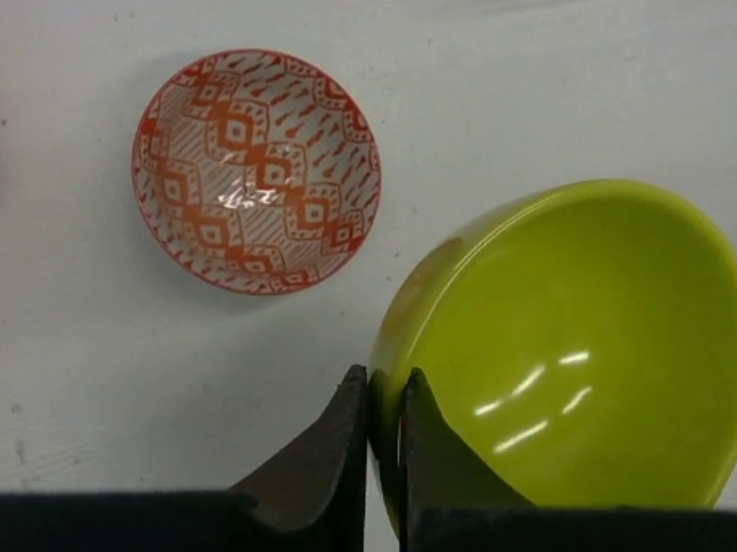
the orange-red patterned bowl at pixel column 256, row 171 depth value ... 0.352 m
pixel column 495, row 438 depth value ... 0.186 m
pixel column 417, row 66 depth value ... 0.392 m
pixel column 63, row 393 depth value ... 0.330 m
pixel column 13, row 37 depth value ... 0.322 m
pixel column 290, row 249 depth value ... 0.347 m
